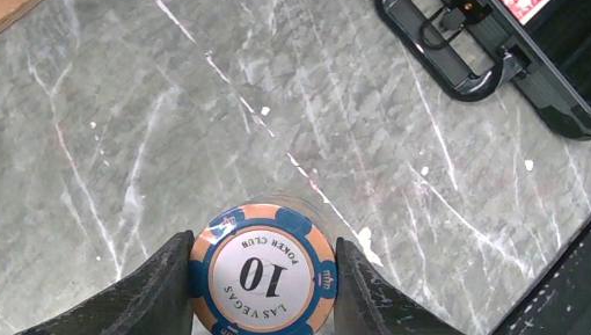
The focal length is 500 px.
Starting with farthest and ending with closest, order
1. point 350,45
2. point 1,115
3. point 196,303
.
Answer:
1. point 350,45
2. point 1,115
3. point 196,303

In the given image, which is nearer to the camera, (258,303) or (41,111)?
(258,303)

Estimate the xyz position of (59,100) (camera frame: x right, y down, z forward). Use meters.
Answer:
(-0.168, -0.048, 0.356)

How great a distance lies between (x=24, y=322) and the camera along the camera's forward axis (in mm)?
315

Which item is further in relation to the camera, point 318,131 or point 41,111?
point 318,131

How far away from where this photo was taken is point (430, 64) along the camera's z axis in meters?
0.43

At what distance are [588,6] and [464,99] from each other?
17.8 cm

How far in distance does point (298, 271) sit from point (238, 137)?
0.886ft

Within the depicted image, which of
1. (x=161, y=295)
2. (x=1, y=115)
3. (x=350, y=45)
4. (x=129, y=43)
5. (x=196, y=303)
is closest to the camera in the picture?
(x=161, y=295)

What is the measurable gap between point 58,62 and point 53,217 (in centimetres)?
11.4

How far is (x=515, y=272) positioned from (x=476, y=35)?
20.9 centimetres

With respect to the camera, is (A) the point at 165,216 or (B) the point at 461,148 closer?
(A) the point at 165,216

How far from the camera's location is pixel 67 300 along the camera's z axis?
326mm

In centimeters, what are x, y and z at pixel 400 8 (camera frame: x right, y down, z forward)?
(9.0, -13.5, 43.5)

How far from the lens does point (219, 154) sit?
37.8cm

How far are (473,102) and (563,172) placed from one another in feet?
0.35

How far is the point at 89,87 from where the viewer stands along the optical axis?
0.36m

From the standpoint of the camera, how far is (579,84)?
0.46 m

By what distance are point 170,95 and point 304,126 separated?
0.347 feet

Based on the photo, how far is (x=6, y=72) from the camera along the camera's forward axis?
1.152 ft

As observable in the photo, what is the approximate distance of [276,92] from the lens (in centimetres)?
40.3

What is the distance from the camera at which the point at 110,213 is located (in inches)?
13.65

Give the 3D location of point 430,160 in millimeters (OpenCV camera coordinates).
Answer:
(114, -6, 426)
